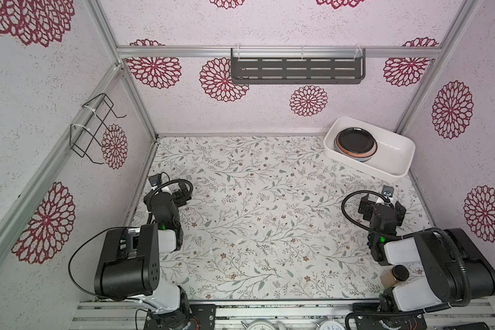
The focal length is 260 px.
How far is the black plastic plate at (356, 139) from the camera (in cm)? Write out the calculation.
Edges: (338, 135), (374, 143)
True span ~ 15.8 cm
Apparent span = sqrt((374 - 338)**2 + (143 - 135)**2) = 37 px
Distance = focal length * true span / apparent span = 260 * 15.8 / 37 = 111.0 cm
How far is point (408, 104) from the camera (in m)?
1.157
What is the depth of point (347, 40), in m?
0.944
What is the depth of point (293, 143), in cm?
122.0
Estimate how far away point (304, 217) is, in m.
0.968
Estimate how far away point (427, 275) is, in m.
0.501
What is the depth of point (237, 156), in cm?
116.1
